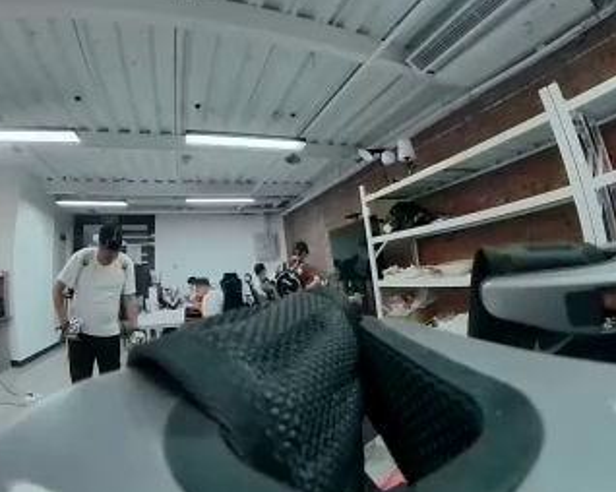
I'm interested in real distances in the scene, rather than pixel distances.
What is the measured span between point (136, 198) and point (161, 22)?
4204mm

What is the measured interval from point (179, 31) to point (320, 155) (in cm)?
265.4

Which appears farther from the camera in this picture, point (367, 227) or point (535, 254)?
point (367, 227)

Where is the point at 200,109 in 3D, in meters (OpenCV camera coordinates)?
(-1.169, -1.387, 2.775)

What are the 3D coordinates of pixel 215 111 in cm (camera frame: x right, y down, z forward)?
(-101.8, -139.5, 284.2)

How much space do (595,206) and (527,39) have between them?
1349mm

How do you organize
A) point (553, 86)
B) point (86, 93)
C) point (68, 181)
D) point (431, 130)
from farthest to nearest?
1. point (68, 181)
2. point (431, 130)
3. point (86, 93)
4. point (553, 86)

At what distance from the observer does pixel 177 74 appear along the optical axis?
6.982 feet

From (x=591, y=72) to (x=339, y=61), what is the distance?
201.1cm

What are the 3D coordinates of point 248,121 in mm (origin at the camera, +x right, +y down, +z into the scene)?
(-713, -1418, 3145)

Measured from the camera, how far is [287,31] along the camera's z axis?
1.566 m

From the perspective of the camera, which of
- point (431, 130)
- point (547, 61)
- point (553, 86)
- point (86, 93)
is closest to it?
point (553, 86)

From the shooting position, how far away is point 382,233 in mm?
2904

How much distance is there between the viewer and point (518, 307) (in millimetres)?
147

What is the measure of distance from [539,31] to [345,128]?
2554 mm

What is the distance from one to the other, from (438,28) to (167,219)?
5286mm

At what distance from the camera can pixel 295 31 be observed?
1585 mm

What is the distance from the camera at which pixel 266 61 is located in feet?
6.837

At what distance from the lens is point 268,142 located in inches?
112.30

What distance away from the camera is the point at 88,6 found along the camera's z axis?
110.0cm

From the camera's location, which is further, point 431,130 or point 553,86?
point 431,130

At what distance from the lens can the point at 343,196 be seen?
4690 millimetres

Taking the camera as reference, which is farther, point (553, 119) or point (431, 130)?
point (431, 130)
